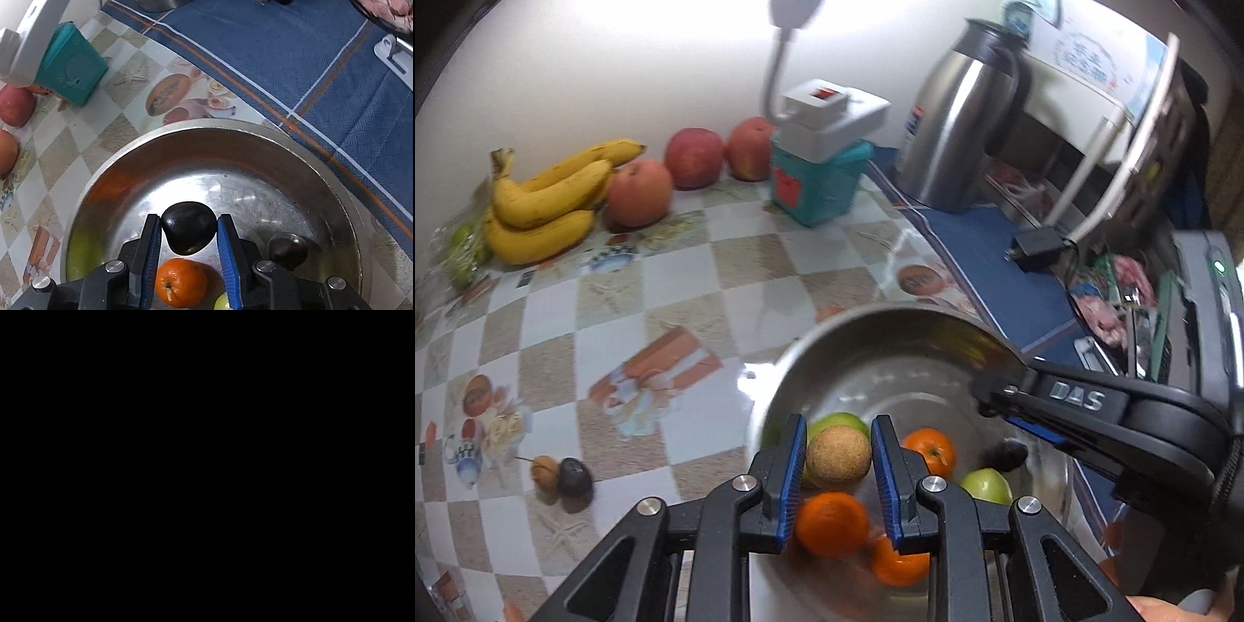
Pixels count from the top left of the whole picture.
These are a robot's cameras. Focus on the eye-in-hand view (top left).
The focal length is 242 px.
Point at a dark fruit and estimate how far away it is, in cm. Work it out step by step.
Location: (189, 227)
Endpoints: (165, 236), (216, 217)
Span in the image = √((216 − 165)² + (236 − 217)²) = 54 px
Real span ≈ 2.7 cm
Distance from the camera = focal length × real span / span in the image = 242 × 2.7 / 54 = 12.1 cm
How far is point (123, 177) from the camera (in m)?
0.195
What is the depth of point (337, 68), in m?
0.173
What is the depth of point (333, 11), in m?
0.191
